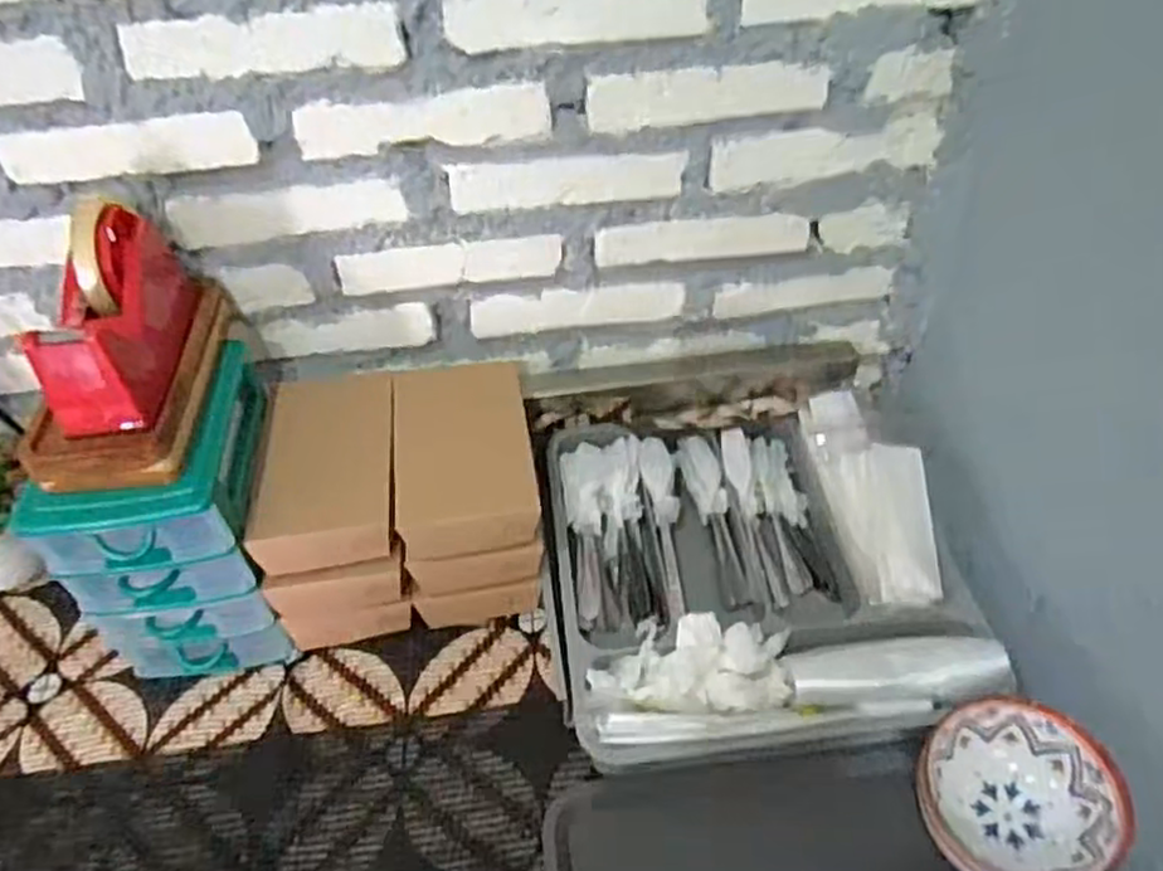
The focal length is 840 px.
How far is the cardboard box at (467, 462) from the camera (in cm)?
70.7
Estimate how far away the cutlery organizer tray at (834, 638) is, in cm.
71.2
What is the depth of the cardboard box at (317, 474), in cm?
69.7
